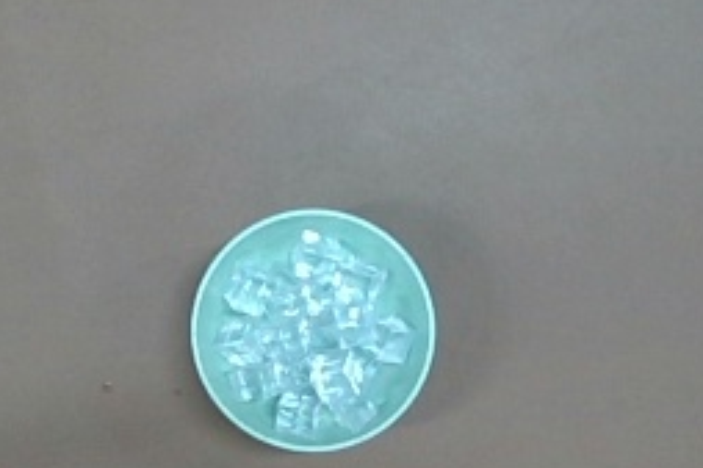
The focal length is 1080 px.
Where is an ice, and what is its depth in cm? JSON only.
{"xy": [314, 336], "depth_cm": 60.9}
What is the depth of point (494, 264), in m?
0.636
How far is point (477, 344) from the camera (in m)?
0.640
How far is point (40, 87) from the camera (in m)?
0.630
